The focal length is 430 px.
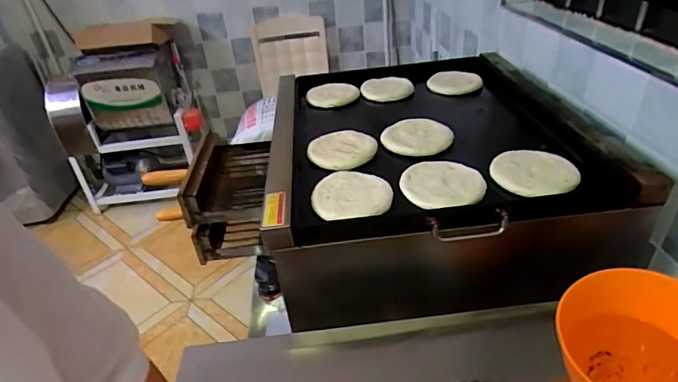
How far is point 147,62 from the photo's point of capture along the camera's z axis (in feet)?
6.08

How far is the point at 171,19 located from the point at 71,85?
21.04 inches

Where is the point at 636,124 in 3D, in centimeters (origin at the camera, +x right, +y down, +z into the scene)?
(57.0, -12.7, 83.1)

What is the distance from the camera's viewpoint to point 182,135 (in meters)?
2.01

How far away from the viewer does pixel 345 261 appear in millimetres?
648

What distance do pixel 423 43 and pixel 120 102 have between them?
1531mm

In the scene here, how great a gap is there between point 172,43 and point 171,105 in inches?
13.98

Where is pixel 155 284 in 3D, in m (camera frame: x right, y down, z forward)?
(-0.755, 0.385, 1.744)

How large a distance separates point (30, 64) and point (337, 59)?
61.76 inches

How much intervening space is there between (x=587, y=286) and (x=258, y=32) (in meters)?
2.08

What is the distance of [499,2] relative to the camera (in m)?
1.44

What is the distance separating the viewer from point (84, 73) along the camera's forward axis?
5.989 ft

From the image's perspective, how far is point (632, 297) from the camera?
50.2 cm

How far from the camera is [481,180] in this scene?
685mm

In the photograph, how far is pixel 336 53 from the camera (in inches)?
97.62

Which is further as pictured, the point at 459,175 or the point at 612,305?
the point at 459,175

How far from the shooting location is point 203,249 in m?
0.83

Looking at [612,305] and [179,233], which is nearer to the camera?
[612,305]

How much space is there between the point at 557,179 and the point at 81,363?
661 mm

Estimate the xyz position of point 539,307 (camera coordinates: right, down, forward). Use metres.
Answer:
(0.324, 0.187, 0.692)

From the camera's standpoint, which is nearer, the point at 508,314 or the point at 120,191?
the point at 508,314

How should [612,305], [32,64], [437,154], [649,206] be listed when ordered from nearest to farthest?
[612,305] < [649,206] < [437,154] < [32,64]

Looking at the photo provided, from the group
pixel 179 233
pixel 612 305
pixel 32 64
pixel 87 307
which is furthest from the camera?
pixel 32 64
